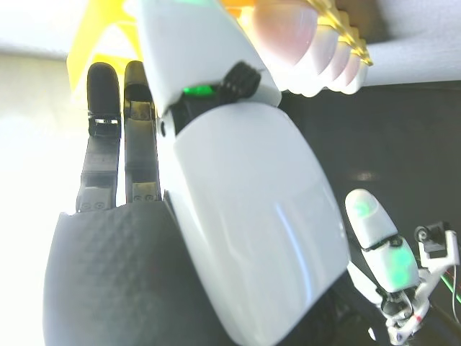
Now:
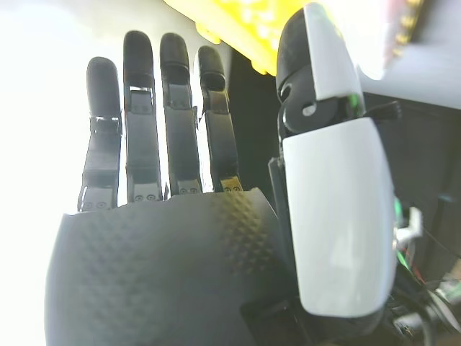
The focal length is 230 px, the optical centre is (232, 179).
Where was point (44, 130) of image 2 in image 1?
[25, 238]
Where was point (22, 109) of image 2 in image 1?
out of view
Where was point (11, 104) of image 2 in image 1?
out of view
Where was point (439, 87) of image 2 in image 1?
[445, 66]
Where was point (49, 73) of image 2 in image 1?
[17, 183]
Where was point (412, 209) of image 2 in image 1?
[442, 230]
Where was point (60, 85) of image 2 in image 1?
[30, 191]
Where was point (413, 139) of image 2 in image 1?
[435, 121]
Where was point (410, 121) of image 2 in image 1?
[426, 102]
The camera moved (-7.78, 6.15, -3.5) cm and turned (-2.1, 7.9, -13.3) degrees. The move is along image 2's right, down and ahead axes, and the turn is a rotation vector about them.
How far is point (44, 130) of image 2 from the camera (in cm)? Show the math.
Same point in image 1: (25, 238)
Lens distortion: too large to triangulate
Estimated depth ≈ 28.5 cm
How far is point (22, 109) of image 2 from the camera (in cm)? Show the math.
Same point in image 1: out of view, so can't triangulate
Estimated depth ≈ 26.5 cm
